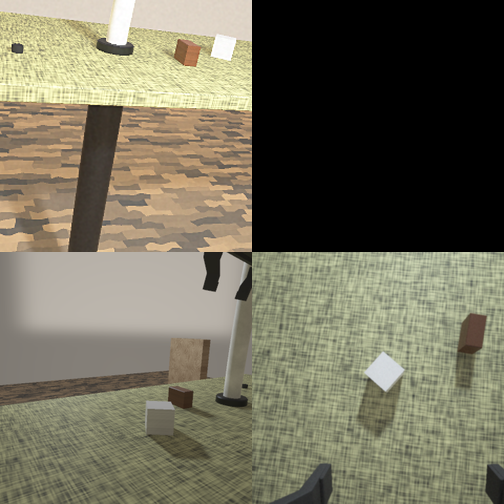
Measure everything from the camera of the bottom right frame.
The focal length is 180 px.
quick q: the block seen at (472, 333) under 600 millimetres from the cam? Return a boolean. true
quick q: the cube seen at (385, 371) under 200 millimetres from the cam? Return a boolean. false
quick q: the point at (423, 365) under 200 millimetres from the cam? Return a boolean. false
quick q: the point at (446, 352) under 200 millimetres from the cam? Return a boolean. false
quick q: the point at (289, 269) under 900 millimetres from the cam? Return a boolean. true
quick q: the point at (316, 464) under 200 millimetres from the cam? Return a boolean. false
